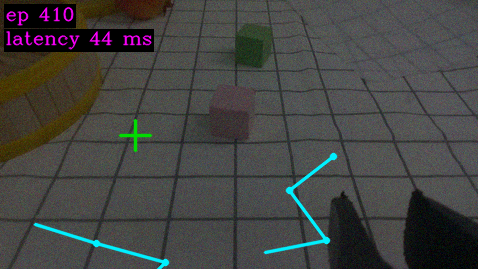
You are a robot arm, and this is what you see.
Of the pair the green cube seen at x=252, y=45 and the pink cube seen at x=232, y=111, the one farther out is the green cube.
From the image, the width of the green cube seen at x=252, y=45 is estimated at 1.7 inches.
